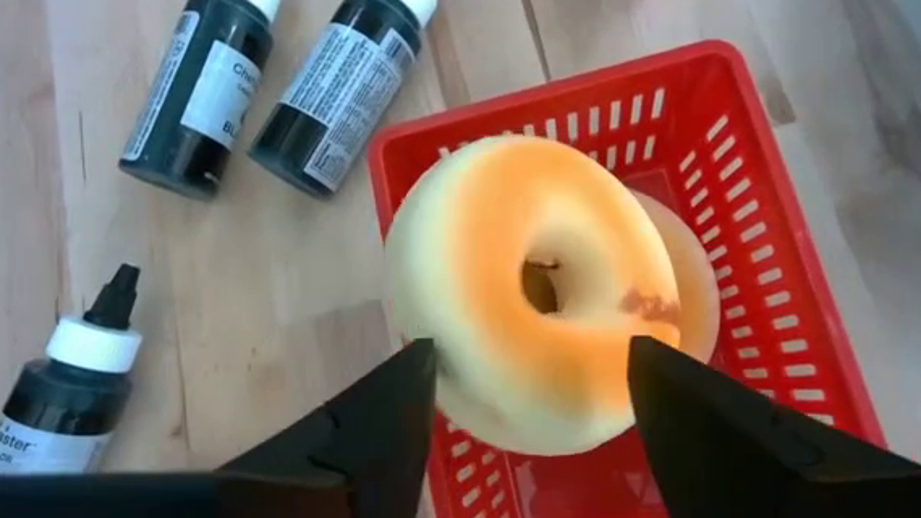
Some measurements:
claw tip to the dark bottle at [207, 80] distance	0.18 meters
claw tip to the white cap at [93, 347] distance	0.18 meters
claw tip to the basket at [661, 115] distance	0.11 meters
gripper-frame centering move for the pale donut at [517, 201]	left by 0.01 meters, up by 0.03 meters
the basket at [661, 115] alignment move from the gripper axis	right by 0.05 meters, up by 0.04 meters
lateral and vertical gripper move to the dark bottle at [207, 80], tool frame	left by 0.12 meters, up by 0.06 meters
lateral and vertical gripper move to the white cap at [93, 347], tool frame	left by 0.16 meters, down by 0.04 meters
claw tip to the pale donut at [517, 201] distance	0.04 meters
